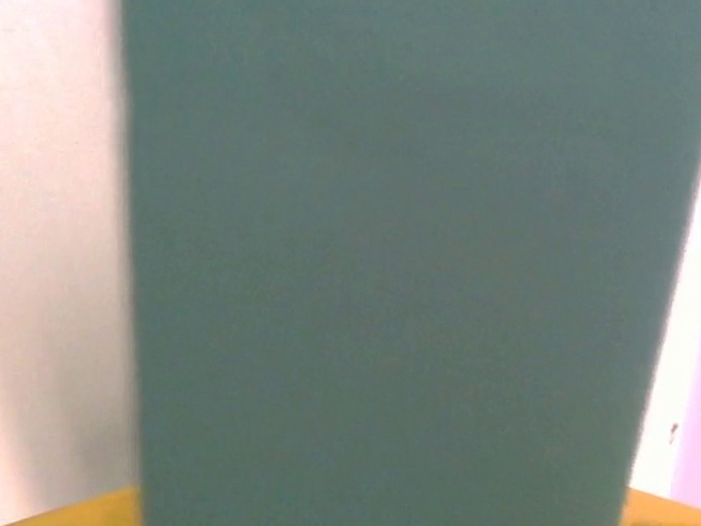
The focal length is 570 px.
Q: up or down, gripper frame, gripper line to the paper box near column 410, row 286, how far
Reply in plain English.
A: According to the wrist camera, the paper box sits relative to the claw's center line at 5.1 cm up.
Q: What distance separates the paper box from the camera? Reply in plain English.
A: The paper box sits 4.8 cm from the camera.
